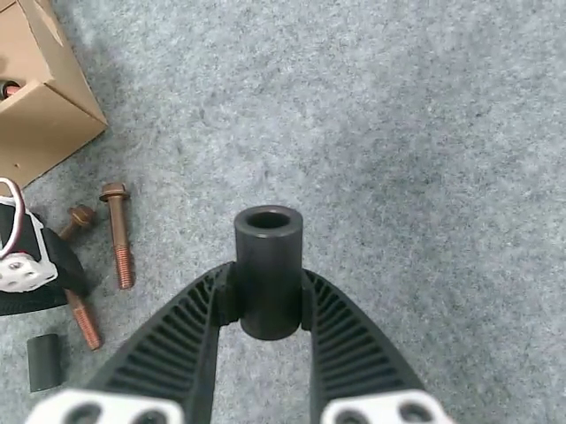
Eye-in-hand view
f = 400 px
> length the upright black sleeve @ (267, 266) please
A: 6.6 centimetres B: 2.8 centimetres C: 4.3 centimetres D: 1.8 centimetres
C
> What size is the spare sleeve @ (44, 360) along its longest edge?
A: 3.4 centimetres B: 1.8 centimetres C: 0.9 centimetres
A
> distance camera the upright black sleeve @ (267, 266)
A: 11.5 centimetres B: 24.7 centimetres C: 53.1 centimetres D: 5.4 centimetres
A
> The upright black sleeve @ (267, 266) width?
1.9 centimetres
> The spare sleeve @ (44, 360) is how far from the camera?
A: 12.2 centimetres B: 26.1 centimetres C: 55.8 centimetres
B
